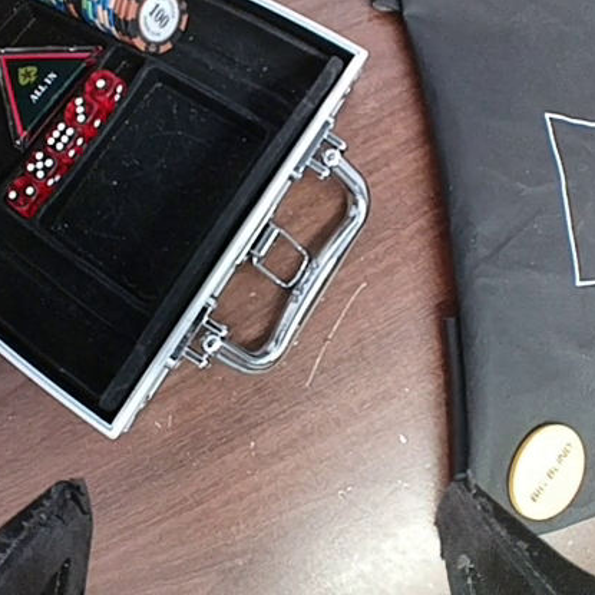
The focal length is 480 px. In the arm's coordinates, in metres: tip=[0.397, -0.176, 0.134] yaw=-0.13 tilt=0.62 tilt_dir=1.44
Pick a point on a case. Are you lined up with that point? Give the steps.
Case: pixel (95, 294)
Going straight down, the gripper lands at: (266, 426)
Error right in the picture: about -0.078 m
Error up in the picture: about 0.059 m
Picture right, in the arm's axes = (cos(yaw), sin(yaw)) = (cos(-0.13), sin(-0.13)) = (0.992, -0.130)
Picture up, in the arm's axes = (-sin(yaw), cos(yaw)) = (0.130, 0.992)
Move = error right * picture right + error up * picture up = -0.078 * (0.992, -0.130) + 0.059 * (0.130, 0.992) = (-0.070, 0.069) m
New position = tip + move = (0.397, -0.176) + (-0.070, 0.069) = (0.327, -0.107) m
Distance to move = sqrt((-0.070)^2 + 0.069^2) = 0.098 m
Lined up (within 0.02 m)? 0.098 >= 0.02, so no
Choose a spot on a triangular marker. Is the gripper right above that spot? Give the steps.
Triangular marker: pixel (37, 78)
Going straight down, the gripper lands at: (266, 426)
Error right in the picture: about -0.121 m
Error up in the picture: about 0.173 m
Picture right, in the arm's axes = (cos(yaw), sin(yaw)) = (cos(-0.13), sin(-0.13)) = (0.992, -0.130)
Picture up, in the arm's axes = (-sin(yaw), cos(yaw)) = (0.130, 0.992)
Move = error right * picture right + error up * picture up = -0.121 * (0.992, -0.130) + 0.173 * (0.130, 0.992) = (-0.098, 0.187) m
New position = tip + move = (0.397, -0.176) + (-0.098, 0.187) = (0.299, 0.011) m
Distance to move = sqrt((-0.098)^2 + 0.187^2) = 0.211 m
Lined up (within 0.02 m)? 0.211 >= 0.02, so no
